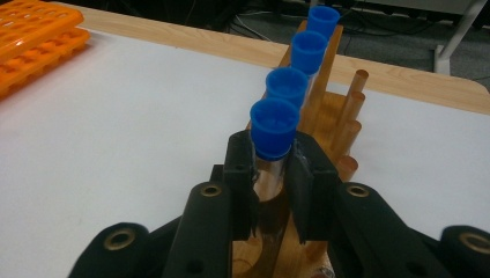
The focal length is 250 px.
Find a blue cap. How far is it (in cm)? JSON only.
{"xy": [287, 81], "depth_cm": 8.0}
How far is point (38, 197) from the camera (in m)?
0.21
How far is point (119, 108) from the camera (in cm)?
27.6
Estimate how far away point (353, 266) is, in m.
0.06
